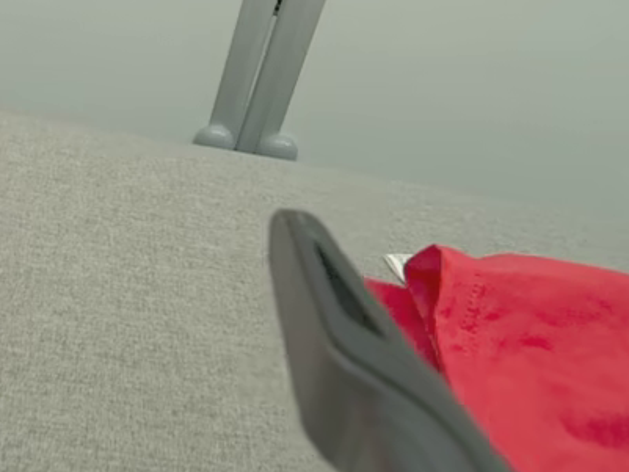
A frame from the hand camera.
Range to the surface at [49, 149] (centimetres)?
37.3 cm
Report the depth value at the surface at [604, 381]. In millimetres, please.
303 mm
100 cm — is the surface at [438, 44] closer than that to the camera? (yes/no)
yes
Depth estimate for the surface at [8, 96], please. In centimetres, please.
68.7 cm
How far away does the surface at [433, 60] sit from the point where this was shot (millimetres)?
781 mm
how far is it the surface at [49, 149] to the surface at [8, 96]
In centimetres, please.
36.1 cm
